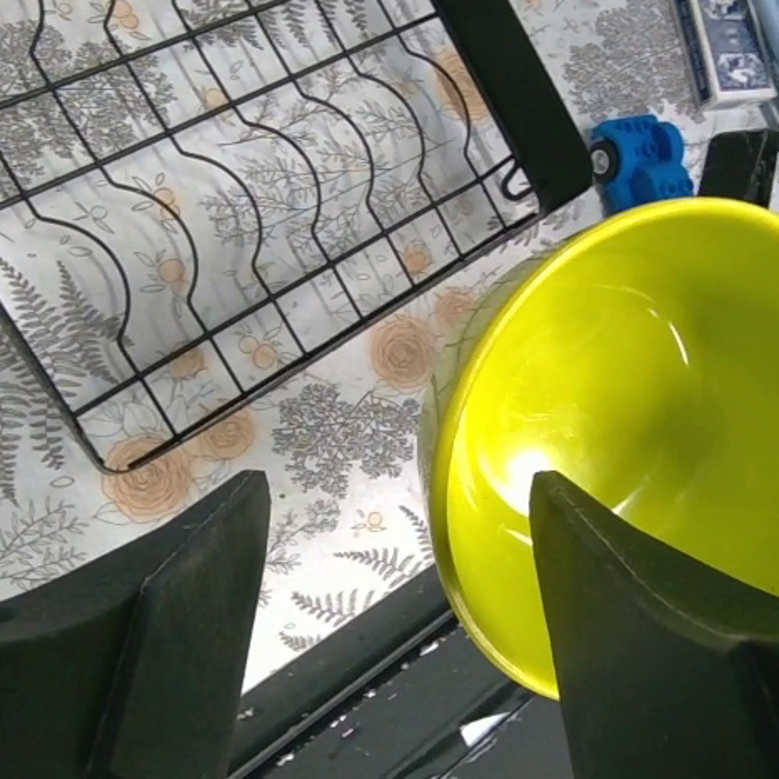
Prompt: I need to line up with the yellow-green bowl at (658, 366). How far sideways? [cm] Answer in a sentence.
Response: Centering the tool tip on the yellow-green bowl at (658, 366) calls for a sideways translation of 7 centimetres to the right.

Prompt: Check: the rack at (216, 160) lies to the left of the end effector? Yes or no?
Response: yes

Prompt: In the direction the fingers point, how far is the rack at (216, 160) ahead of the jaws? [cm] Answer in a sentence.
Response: The fingertips would draw level with the rack at (216, 160) after a forward move of 24 centimetres.

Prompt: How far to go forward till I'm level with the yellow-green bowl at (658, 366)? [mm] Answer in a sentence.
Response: Along the gripper's pointing direction, the yellow-green bowl at (658, 366) lies ahead of the fingertips by 50 millimetres.

